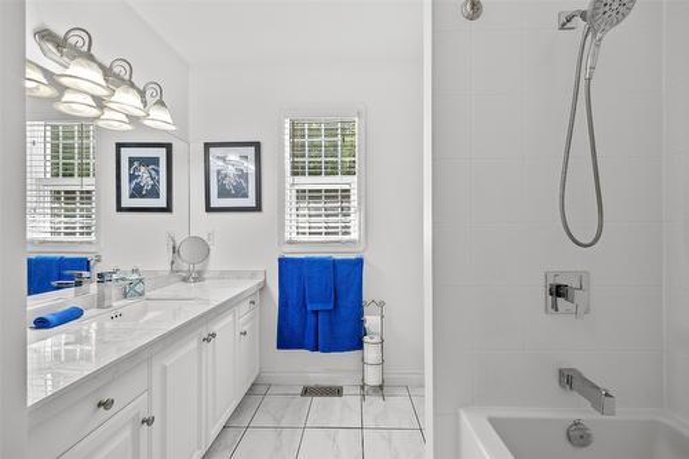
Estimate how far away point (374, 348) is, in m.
2.887
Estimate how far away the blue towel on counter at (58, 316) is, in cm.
157.8
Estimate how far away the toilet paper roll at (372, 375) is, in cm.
287.9
